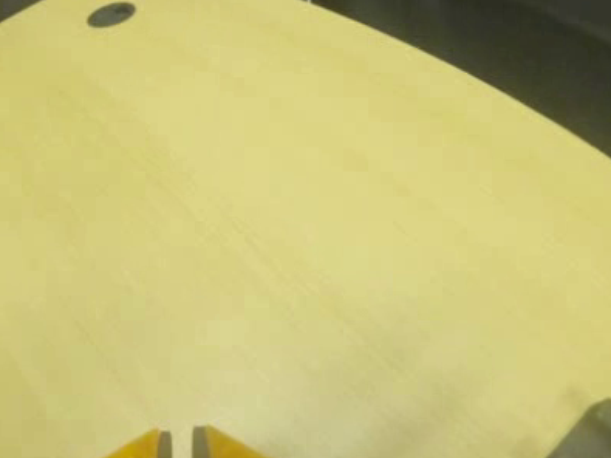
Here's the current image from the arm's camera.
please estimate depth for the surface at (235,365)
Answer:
24.2 centimeters from the camera.
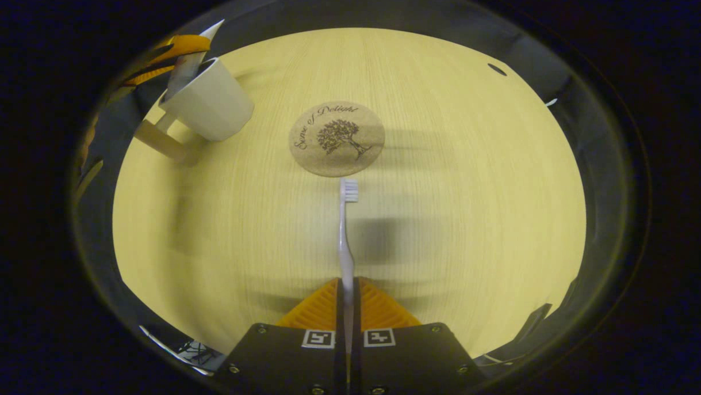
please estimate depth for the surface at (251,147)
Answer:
17.2 centimeters from the camera.
